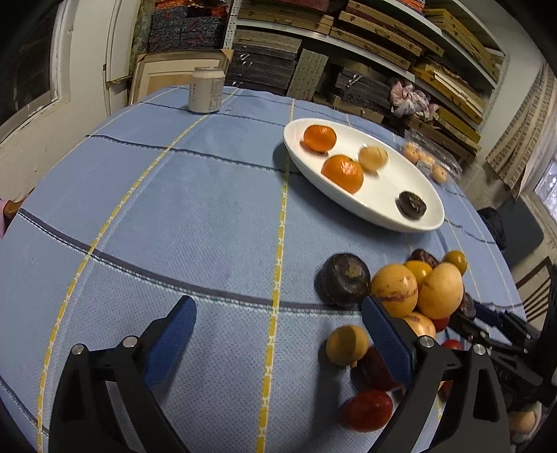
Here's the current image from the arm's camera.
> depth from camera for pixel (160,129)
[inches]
10.4 in
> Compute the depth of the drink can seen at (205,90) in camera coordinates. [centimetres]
29.4 cm
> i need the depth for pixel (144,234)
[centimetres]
15.1 cm
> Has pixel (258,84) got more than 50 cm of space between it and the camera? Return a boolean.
True
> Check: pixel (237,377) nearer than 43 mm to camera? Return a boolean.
False
